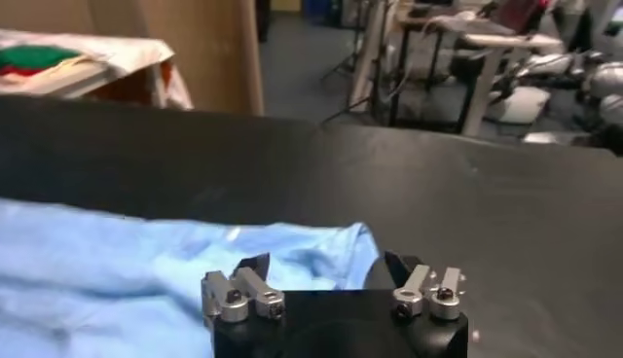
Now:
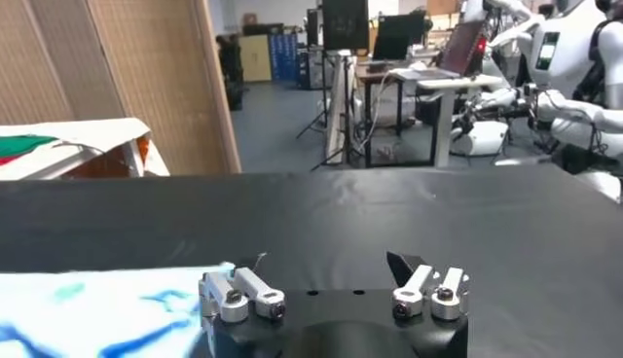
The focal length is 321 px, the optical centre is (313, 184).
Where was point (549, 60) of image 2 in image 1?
[619, 27]
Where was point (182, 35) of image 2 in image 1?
out of view
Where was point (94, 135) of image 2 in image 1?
[119, 54]
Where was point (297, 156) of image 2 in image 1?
[320, 99]
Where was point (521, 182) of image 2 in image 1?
[567, 166]
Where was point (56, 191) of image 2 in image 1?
[81, 112]
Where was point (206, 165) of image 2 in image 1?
[227, 99]
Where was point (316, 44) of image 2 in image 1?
out of view
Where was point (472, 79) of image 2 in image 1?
[527, 38]
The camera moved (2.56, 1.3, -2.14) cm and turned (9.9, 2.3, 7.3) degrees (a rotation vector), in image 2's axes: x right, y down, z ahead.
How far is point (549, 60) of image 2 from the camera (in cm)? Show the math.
Same point in image 1: (619, 27)
Lens distortion: small
With the camera's turn undone = (619, 27) rotated by (-9.9, -2.3, -7.3) degrees = (558, 63)
Parallax in x = 558 - 549 = 9 px, too small to triangulate
Estimated depth: about 143.5 cm
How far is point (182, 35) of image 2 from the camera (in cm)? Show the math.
Same point in image 1: out of view, so can't triangulate
Estimated depth: about 174.9 cm
